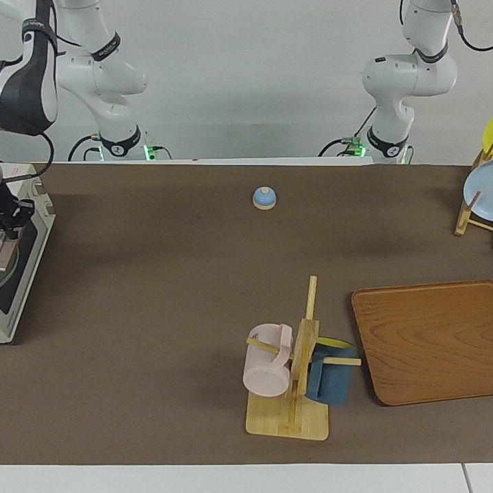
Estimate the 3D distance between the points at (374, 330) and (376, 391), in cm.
13.5
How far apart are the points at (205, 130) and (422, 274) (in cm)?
123.9
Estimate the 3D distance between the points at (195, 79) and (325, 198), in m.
0.865
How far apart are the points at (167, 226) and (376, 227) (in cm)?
55.3
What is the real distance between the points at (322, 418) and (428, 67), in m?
0.902
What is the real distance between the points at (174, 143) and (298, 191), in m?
0.962
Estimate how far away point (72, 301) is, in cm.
97.3
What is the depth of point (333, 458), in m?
0.787
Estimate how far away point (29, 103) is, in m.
0.609
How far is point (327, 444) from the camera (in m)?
0.805
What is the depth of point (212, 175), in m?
1.218
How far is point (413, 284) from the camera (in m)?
1.004
